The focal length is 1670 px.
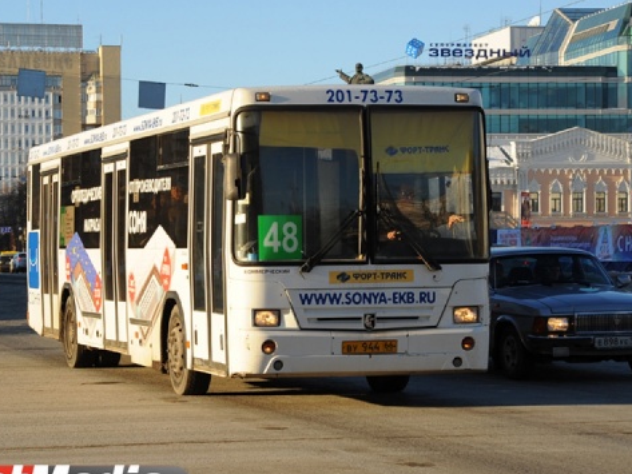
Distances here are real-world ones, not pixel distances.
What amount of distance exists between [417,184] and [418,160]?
235 mm

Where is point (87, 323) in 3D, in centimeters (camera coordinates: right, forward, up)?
(-295, 2151, -112)

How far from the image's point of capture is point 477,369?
1608 centimetres

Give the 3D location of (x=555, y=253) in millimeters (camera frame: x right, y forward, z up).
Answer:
(2980, 20817, -200)

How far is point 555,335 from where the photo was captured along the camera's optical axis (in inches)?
742

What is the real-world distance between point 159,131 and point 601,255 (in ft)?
165

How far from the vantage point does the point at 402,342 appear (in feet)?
52.1

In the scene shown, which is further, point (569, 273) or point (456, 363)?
point (569, 273)

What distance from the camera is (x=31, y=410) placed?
16400 mm

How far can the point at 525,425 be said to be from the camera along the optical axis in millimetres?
14501

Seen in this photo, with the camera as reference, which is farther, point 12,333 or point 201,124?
point 12,333

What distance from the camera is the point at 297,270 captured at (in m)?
15.7

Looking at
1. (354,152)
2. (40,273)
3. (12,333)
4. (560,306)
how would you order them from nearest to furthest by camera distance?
1. (354,152)
2. (560,306)
3. (40,273)
4. (12,333)

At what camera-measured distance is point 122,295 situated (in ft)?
65.2

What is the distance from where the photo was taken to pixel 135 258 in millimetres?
19351

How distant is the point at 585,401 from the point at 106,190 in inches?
273

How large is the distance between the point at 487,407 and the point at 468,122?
2793 mm

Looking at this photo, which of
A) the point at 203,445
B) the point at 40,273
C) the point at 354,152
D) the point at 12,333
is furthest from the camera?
the point at 12,333

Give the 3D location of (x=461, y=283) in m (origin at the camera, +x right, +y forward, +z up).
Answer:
(1.40, 16.06, -0.45)

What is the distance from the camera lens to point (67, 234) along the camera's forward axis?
74.6ft

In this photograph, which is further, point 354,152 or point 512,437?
point 354,152

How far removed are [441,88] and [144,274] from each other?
438cm

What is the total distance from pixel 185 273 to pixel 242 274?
1.70 m
